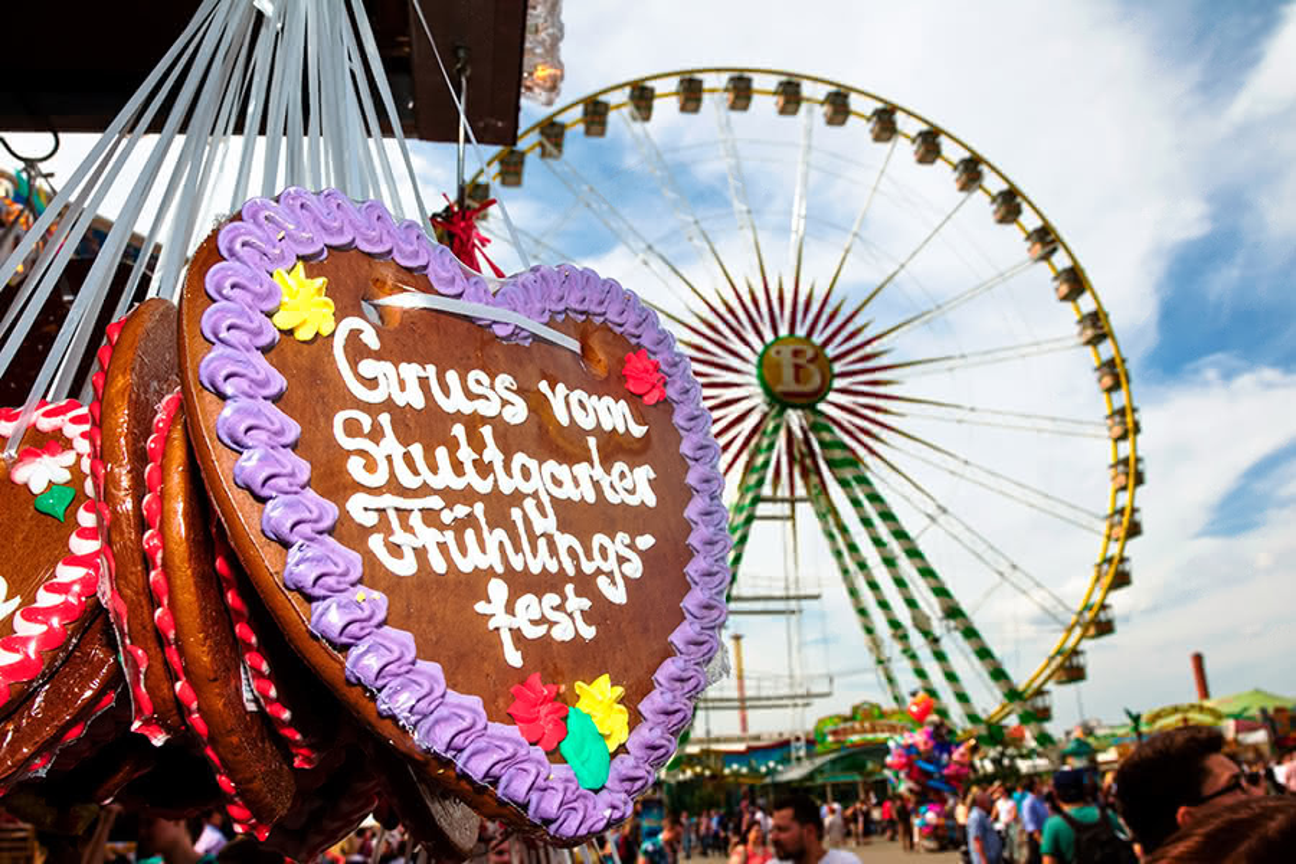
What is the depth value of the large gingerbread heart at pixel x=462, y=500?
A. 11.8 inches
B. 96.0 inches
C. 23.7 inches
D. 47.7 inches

C

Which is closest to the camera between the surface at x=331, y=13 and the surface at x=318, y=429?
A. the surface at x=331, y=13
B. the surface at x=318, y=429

B

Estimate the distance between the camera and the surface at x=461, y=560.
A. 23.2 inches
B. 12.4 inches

A

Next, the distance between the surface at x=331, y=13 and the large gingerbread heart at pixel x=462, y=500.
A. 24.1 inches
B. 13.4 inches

B

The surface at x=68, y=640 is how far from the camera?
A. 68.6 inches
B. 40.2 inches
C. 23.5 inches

C

